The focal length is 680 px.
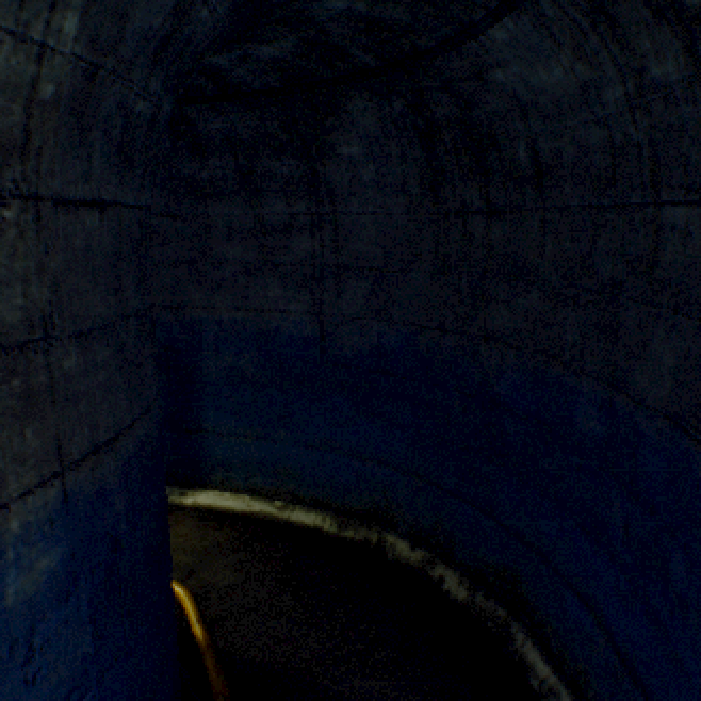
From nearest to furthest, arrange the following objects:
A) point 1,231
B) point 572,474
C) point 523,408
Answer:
point 1,231, point 572,474, point 523,408

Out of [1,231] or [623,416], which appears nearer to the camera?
[1,231]

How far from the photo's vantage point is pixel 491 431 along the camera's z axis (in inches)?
148

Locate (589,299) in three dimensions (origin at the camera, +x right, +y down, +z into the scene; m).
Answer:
(0.98, -0.20, 2.84)

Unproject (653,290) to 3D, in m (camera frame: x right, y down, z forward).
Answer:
(1.02, -0.19, 2.33)

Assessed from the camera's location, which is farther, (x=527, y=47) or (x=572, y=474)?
(x=572, y=474)

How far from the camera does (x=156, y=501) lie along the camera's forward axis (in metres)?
2.40

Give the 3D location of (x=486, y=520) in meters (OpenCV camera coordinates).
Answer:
(0.78, 0.99, 3.84)

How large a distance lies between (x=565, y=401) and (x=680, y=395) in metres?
0.95

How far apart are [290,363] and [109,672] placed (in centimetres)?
309

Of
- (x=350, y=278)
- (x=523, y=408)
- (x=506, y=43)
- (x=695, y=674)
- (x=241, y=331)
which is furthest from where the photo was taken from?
(x=241, y=331)

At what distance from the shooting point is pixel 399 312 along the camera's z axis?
432 cm

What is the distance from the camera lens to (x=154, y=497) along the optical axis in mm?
2376

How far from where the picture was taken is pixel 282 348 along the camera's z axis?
194 inches

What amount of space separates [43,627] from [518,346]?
2.52 meters

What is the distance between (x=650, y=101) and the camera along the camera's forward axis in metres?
2.16

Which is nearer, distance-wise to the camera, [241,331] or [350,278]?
[350,278]

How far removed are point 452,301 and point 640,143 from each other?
1.72m

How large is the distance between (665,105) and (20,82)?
1.75 m

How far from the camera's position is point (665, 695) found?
211 centimetres

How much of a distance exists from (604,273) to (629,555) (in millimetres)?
1080

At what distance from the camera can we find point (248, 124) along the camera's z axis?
176 inches

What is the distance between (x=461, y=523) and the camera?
13.3 feet
